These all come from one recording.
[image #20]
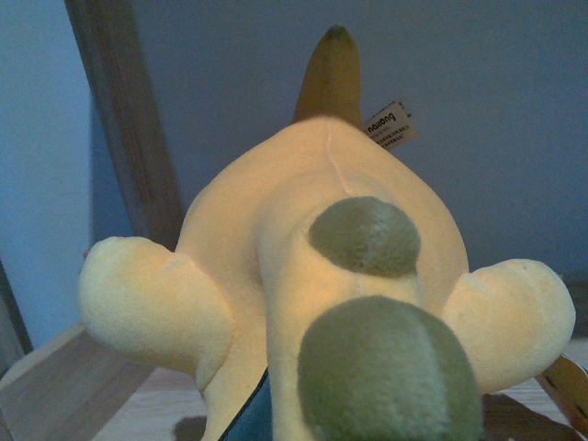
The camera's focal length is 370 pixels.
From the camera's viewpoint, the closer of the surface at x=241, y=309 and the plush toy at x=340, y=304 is the plush toy at x=340, y=304.
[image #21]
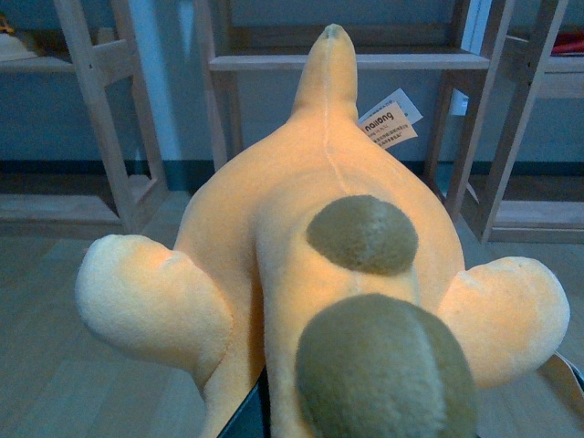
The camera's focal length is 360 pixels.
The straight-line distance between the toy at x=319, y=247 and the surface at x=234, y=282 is 2.2 in.
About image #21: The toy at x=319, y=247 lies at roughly 2.8 in from the camera.
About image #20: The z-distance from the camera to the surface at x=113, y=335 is 4.6 in.
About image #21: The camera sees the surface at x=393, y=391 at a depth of 1.9 in.
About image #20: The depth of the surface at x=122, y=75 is 13.5 in.
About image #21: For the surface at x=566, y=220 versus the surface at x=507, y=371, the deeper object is the surface at x=566, y=220.
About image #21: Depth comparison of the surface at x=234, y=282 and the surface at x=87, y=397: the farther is the surface at x=87, y=397.
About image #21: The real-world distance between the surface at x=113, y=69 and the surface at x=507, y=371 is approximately 41.4 in.
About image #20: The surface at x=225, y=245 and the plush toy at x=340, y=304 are 2.8 in apart.
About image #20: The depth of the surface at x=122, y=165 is 13.5 in.
